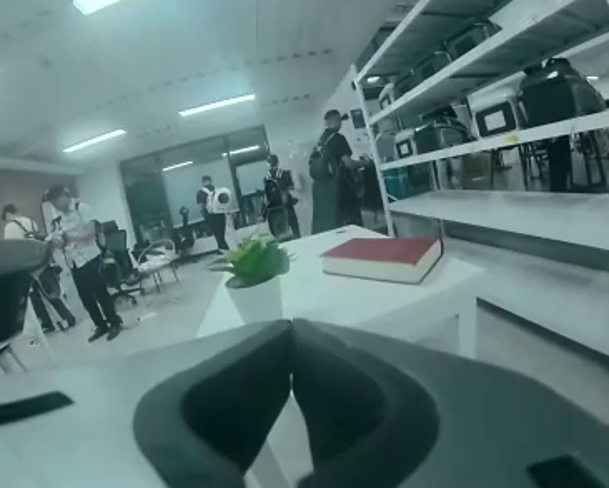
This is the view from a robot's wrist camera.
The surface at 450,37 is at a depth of 0.97m.
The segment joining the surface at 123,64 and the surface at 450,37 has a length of 3.14m.
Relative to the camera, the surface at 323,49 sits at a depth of 2.90m.
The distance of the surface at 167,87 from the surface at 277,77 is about 1.75m.
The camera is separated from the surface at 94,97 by 2.32m.
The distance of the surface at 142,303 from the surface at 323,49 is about 4.27m.
